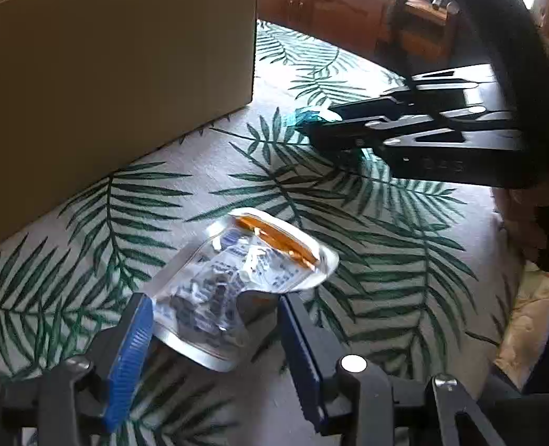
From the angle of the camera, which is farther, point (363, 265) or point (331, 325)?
point (363, 265)

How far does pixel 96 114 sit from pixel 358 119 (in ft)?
0.482

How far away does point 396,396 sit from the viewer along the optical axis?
0.073 m

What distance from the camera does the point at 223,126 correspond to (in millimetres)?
222

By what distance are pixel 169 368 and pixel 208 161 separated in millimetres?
127

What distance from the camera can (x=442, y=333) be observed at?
13.9cm

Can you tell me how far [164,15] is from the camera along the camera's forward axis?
13.6 cm

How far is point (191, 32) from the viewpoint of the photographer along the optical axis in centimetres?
15.6

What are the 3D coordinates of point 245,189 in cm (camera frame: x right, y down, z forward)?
(-1.6, -1.9, 18.5)

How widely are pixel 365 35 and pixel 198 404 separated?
132.9 centimetres

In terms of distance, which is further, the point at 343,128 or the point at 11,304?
the point at 343,128

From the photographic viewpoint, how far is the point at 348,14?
3.511 feet

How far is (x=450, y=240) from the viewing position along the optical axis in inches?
7.01

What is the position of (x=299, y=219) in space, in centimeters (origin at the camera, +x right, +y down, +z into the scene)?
(1.4, -0.2, 17.5)

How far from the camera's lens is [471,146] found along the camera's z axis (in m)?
0.118

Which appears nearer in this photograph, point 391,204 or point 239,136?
point 391,204

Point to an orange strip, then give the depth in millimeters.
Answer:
(277,240), 143 millimeters

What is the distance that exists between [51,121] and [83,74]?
0.092 ft
